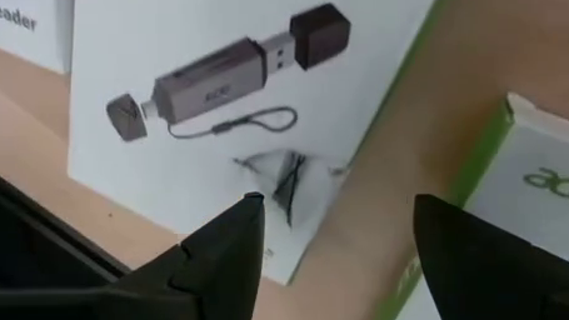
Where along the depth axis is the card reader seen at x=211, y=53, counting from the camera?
103 mm.
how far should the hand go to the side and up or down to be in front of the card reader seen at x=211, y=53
33 mm left, then 40 mm up.
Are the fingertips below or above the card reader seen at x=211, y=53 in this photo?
Below.
